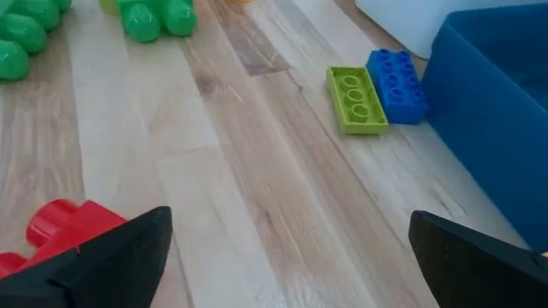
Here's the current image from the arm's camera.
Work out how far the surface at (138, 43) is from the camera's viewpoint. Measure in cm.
28.2
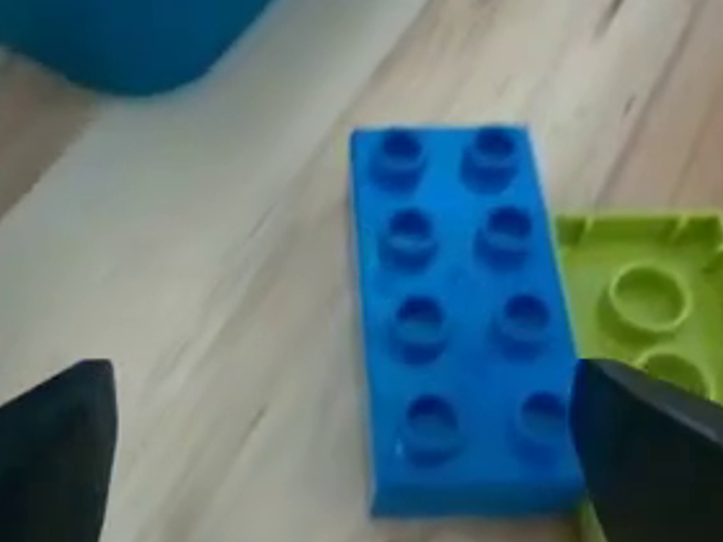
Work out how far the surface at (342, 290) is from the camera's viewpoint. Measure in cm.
15.5
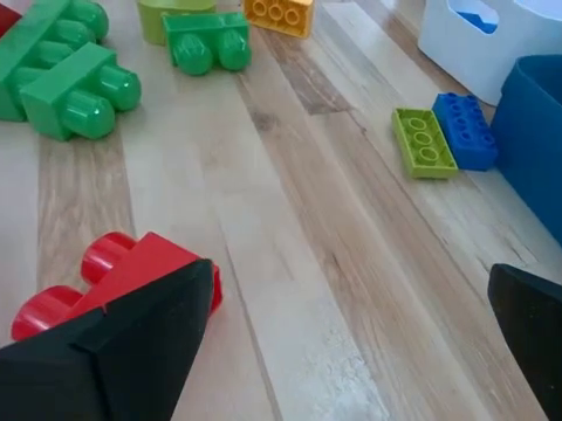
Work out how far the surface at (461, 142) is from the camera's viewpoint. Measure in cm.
25.4
